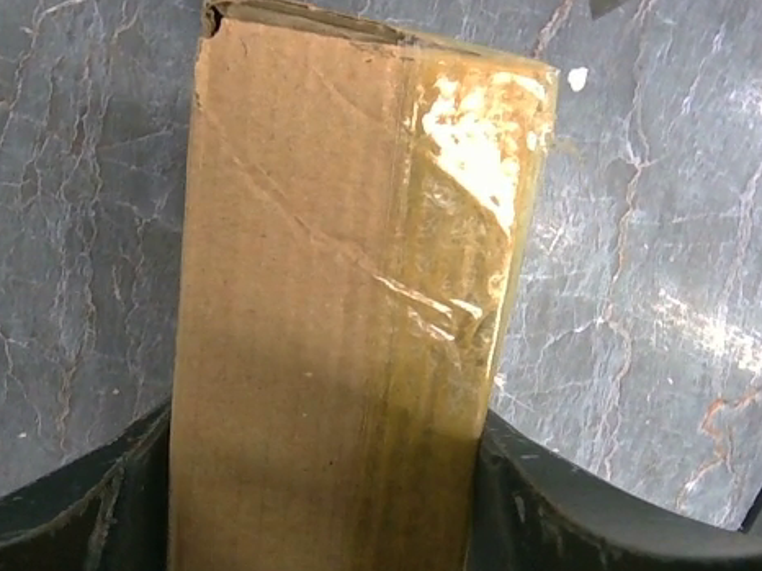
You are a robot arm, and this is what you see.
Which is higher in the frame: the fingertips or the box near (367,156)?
the box near (367,156)
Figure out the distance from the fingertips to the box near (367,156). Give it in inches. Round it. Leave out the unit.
3
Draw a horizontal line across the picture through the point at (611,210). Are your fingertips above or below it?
below
